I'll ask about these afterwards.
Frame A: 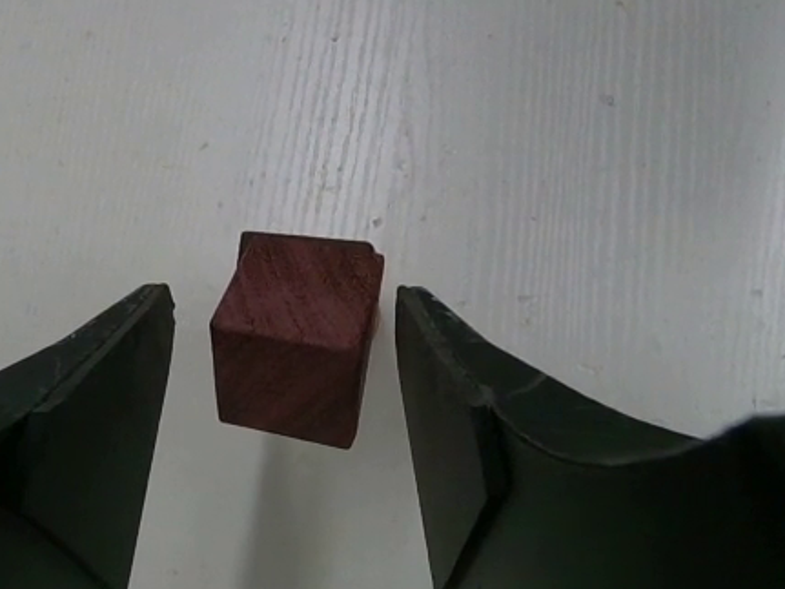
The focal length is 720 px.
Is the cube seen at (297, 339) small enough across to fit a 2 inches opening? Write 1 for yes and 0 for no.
1
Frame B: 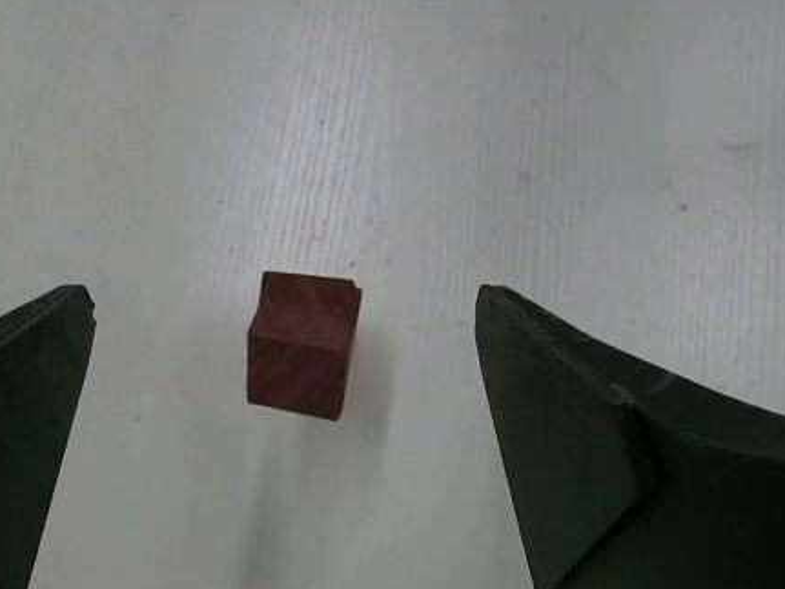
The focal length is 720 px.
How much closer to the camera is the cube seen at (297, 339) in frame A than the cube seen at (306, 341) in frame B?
3 inches
